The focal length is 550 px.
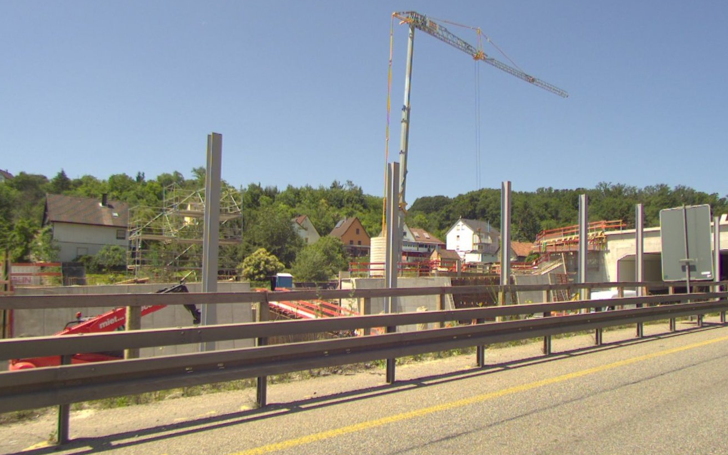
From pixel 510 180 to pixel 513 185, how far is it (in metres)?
0.23

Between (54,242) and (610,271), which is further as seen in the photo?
(54,242)

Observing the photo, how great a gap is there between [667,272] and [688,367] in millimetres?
8753

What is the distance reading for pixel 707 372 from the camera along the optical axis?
314 inches

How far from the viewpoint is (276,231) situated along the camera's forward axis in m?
77.2

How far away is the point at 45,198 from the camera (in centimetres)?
7744

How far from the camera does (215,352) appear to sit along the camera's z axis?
10.4 m

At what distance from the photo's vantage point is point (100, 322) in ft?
58.9

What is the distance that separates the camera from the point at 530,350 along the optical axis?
33.5 feet

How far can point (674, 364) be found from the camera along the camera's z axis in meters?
8.66

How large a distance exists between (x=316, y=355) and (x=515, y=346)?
25873 millimetres

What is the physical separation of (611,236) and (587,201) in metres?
43.8

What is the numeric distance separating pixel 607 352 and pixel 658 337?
10.5 ft

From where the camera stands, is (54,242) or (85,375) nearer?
(85,375)

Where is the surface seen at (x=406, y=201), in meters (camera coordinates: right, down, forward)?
(4.55, -2.66, 60.09)

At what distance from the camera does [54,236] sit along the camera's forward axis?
244 ft

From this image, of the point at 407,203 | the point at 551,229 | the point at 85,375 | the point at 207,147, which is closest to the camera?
the point at 207,147

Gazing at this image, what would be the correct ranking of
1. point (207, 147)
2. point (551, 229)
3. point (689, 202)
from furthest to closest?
1. point (551, 229)
2. point (689, 202)
3. point (207, 147)

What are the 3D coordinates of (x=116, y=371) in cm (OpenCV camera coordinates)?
(-823, 459, 1782)

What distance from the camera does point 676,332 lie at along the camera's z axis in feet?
42.9

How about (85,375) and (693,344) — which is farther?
(85,375)

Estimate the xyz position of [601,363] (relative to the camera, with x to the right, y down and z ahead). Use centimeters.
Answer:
(371, 206, 868)

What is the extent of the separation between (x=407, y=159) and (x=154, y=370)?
45.1 m
